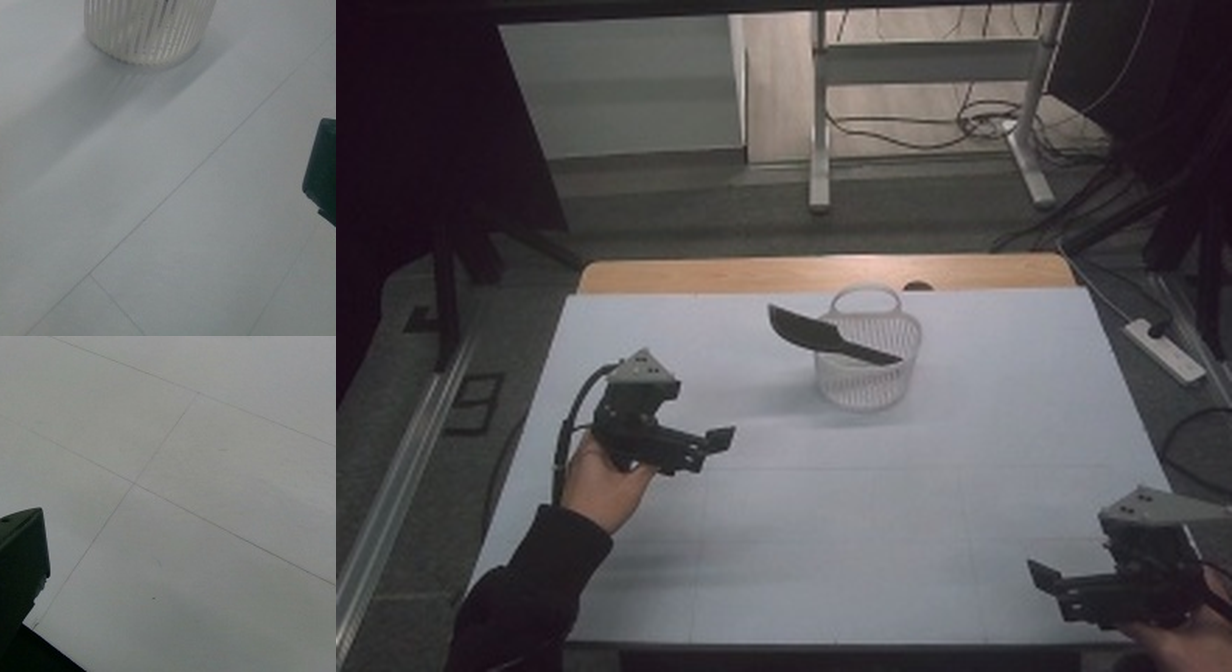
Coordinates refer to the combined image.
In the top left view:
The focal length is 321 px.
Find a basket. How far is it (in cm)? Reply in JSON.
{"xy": [150, 19], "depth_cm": 24.1}
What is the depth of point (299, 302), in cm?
20.6
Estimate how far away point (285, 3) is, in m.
0.378
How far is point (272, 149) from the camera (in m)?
0.265
